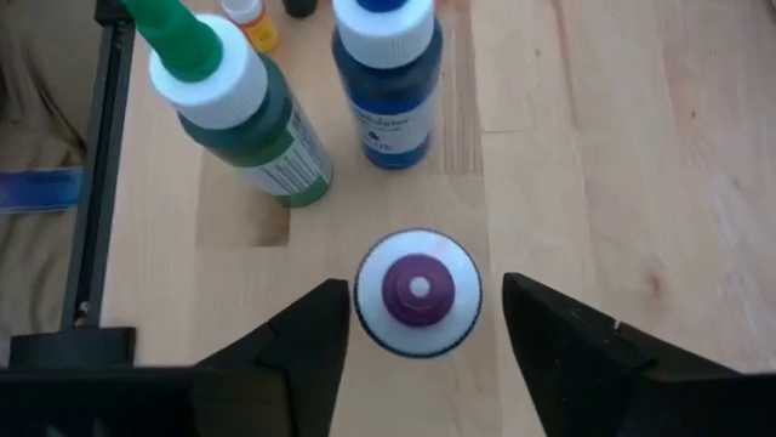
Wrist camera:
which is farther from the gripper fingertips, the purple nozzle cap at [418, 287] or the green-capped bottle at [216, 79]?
The green-capped bottle

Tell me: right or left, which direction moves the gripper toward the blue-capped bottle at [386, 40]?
Left

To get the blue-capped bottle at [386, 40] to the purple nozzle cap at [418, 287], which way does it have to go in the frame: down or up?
Down

